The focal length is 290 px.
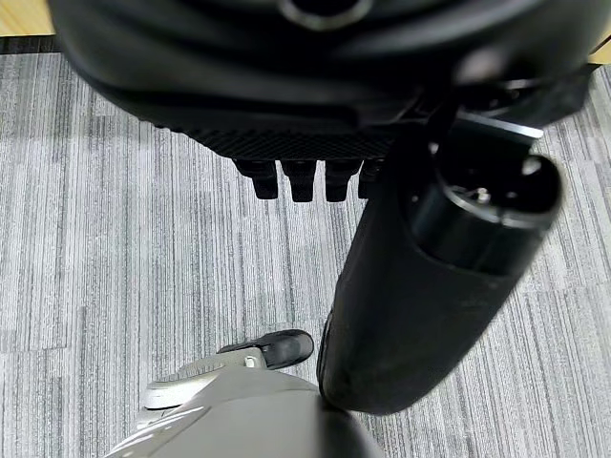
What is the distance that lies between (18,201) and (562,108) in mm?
872

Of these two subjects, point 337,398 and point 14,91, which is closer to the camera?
point 337,398

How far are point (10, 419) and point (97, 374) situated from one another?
0.17 m

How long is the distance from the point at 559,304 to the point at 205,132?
3.043 feet

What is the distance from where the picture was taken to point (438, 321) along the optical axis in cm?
5.4

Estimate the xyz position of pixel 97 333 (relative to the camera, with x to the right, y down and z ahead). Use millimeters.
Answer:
(-441, 176, 575)

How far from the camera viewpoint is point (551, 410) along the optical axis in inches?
26.34

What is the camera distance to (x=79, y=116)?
64.8cm

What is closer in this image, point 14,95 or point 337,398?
point 337,398

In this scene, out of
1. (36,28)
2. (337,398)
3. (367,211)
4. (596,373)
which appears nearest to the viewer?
(367,211)

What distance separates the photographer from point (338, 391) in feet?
0.27

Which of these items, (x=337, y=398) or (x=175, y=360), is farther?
(x=175, y=360)

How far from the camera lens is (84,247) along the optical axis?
1.970 ft

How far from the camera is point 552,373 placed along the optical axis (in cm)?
68.8

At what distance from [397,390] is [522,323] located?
31.58 inches

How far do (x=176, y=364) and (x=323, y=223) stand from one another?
422 millimetres

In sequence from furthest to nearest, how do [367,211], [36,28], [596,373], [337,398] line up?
[596,373], [36,28], [337,398], [367,211]

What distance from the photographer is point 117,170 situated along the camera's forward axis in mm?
638

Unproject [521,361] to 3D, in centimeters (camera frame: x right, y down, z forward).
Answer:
(46.9, 27.3, 68.4)

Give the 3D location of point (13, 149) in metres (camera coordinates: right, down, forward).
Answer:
(-0.666, -0.207, 0.615)

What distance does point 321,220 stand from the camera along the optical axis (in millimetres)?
679

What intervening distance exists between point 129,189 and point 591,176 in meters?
1.21

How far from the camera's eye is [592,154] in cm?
84.5
